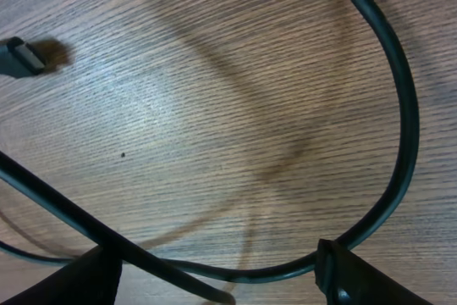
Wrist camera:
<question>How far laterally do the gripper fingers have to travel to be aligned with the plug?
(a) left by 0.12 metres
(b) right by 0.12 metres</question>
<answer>(a)</answer>
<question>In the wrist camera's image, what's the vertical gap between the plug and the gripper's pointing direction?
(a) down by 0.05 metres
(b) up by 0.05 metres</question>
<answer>(b)</answer>
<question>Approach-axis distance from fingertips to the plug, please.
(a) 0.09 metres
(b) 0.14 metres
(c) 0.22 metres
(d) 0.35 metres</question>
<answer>(a)</answer>
